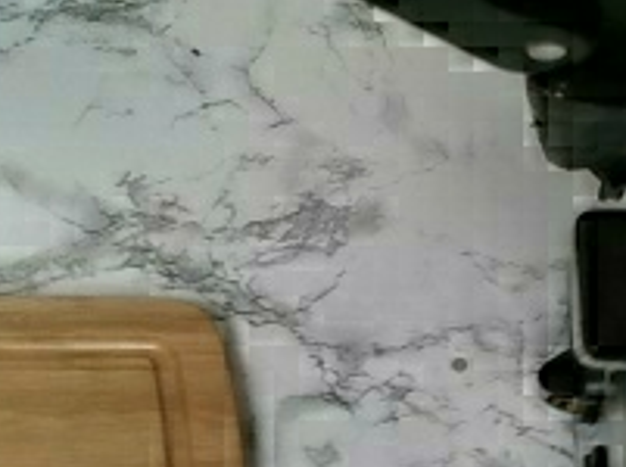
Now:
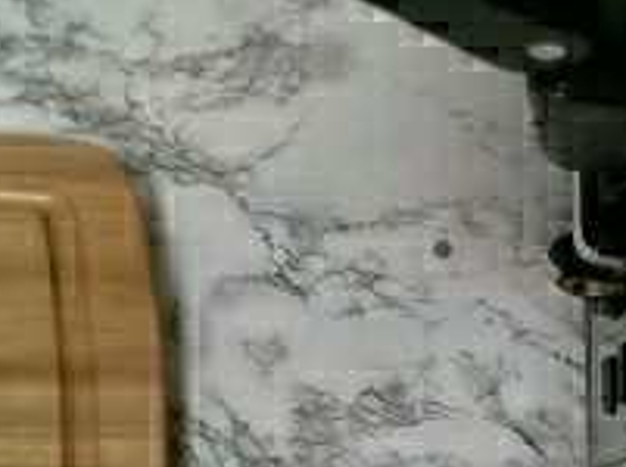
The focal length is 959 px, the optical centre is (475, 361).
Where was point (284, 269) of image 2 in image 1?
[335, 388]
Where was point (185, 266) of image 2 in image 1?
[257, 389]
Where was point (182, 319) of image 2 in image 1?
[257, 432]
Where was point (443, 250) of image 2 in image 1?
[460, 366]
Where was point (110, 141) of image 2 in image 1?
[198, 294]
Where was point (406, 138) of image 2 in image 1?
[427, 278]
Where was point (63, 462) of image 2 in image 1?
out of view
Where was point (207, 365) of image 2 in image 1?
out of view
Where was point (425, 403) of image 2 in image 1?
out of view
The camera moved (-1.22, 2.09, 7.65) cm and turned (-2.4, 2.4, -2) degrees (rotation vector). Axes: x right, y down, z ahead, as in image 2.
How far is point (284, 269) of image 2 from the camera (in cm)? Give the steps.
In image 1: (335, 388)
Lens distortion: small
Without the rotation = (335, 388) rotated by (2.4, -2.4, 2) degrees = (294, 342)
Disparity in y = 342 - 269 = 73 px
Pixels from centre = 342 - 361 = -19 px
Depth = (focal length * move down - pixels from centre * move ahead) / disparity = (959 * 2.09 - (-19) * 7.65) / 73 = (2004.31 - (-145.35)) / 73 = 2149.66 / 73 = 29.4 cm
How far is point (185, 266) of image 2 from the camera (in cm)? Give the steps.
In image 1: (257, 389)
Lens distortion: small
Without the rotation = (257, 389) rotated by (2.4, -2.4, 2) degrees = (214, 340)
Disparity in y = 340 - 266 = 74 px
Pixels from centre = 340 - 361 = -21 px
Depth = (focal length * move down - pixels from centre * move ahead) / disparity = (959 * 2.09 - (-21) * 7.65) / 74 = (2004.31 - (-160.65)) / 74 = 2164.96 / 74 = 29.3 cm
